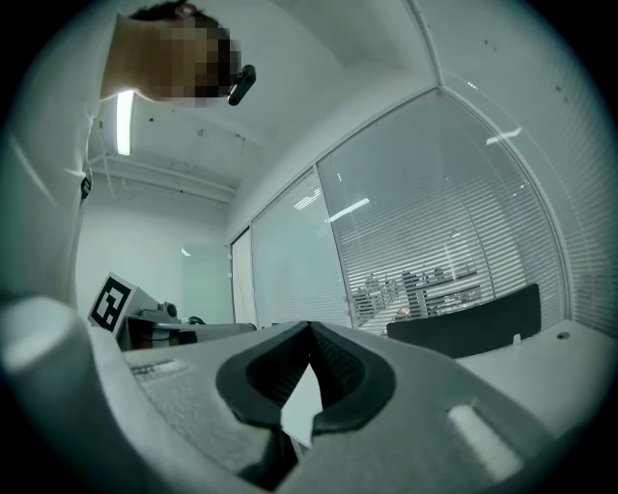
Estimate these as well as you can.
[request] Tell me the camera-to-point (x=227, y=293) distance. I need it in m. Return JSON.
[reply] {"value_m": 2.30}
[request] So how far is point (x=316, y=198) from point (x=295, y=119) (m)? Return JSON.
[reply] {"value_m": 1.45}
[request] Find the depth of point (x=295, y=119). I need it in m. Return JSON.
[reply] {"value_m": 1.65}
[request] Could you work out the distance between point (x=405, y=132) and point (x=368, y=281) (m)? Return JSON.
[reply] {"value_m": 1.04}
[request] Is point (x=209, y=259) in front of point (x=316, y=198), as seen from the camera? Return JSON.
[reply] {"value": false}
